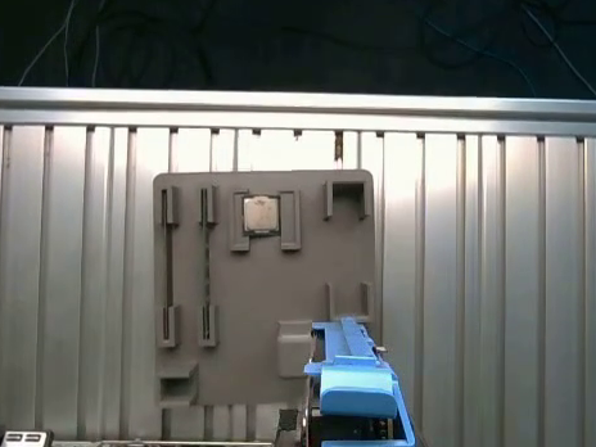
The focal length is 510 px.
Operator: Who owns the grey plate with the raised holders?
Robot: I can't tell who owns it from a photo.
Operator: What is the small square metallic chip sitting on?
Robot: It is sitting on the grey plate, between two raised holders.
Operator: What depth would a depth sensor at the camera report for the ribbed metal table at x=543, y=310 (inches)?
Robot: 19.1 inches
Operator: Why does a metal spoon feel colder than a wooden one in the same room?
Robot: Metal conducts heat away from your hand faster than wood does, so it feels colder.
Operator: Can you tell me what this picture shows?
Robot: A grey plate with raised holders and a small square chip lies on a ribbed metal surface, with a blue gripper reaching in from the bottom and dark space with cables at the top.
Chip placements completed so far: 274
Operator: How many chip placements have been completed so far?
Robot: So far, 274 chip placements have been completed.
